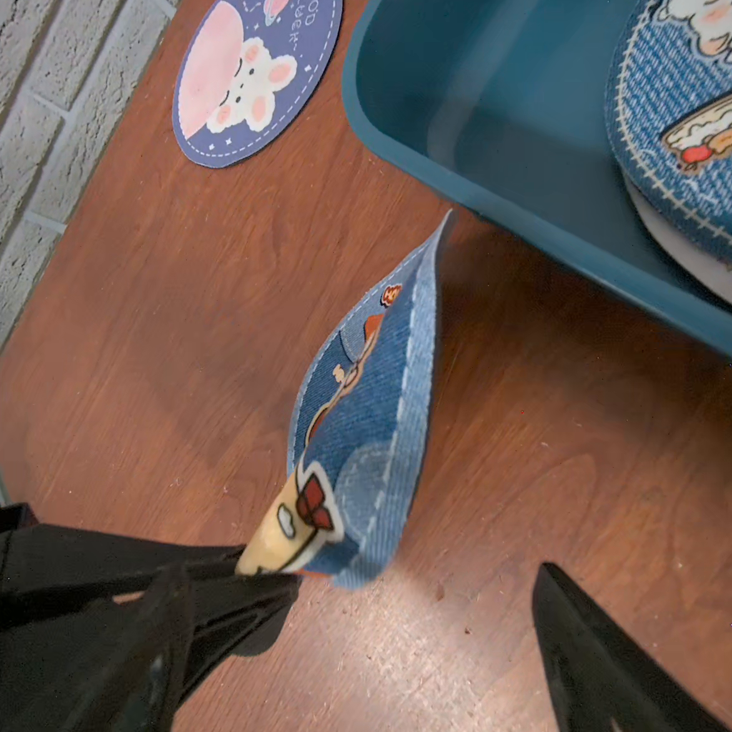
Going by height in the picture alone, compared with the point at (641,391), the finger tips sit lower.
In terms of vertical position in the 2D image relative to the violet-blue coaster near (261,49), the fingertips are further down.
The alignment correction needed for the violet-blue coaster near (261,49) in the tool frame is 8.4 centimeters to the left and 13.8 centimeters up.
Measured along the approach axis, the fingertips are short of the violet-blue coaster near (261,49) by 32.1 centimeters.
